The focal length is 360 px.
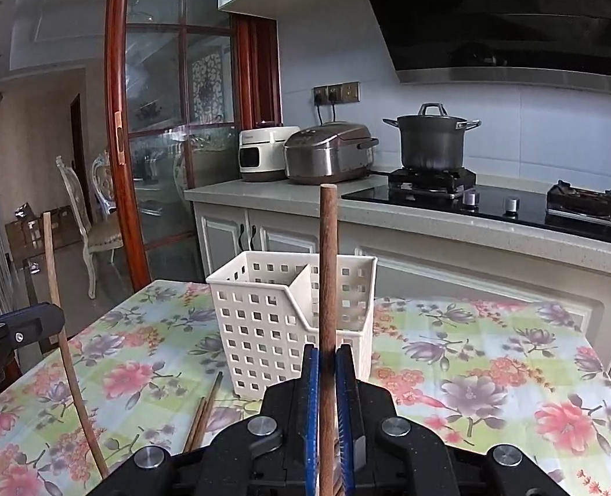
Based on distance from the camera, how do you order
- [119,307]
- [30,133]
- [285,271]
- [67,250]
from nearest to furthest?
[285,271]
[119,307]
[67,250]
[30,133]

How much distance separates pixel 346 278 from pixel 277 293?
3.63 inches

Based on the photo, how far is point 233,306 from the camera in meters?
0.333

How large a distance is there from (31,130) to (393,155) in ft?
18.583

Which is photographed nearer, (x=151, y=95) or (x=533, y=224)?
(x=533, y=224)

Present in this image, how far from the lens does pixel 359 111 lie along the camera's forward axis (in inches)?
57.36

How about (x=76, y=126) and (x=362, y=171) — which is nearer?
(x=362, y=171)

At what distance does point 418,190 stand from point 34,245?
17.633 feet

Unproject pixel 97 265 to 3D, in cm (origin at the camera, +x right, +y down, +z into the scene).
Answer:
(-172.2, 12.0, 260.2)

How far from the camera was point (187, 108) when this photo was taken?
1554mm

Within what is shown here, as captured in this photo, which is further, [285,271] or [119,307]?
[119,307]

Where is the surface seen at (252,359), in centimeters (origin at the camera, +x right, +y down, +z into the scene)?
(-5.6, 11.4, 35.4)

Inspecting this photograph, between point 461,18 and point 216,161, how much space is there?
130.5cm

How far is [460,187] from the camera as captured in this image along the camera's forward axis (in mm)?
933

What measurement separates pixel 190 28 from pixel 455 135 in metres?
1.343

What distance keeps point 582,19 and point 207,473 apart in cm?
118.3

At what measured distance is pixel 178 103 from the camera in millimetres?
1513

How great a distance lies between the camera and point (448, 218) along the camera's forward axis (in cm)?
71.7

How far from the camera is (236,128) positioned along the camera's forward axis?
70.35 inches

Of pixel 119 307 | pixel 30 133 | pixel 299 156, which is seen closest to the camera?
pixel 119 307

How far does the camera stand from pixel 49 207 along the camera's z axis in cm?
481.1

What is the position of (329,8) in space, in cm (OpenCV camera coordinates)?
(9.8, -110.8, 138.8)

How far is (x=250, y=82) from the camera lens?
1700 mm
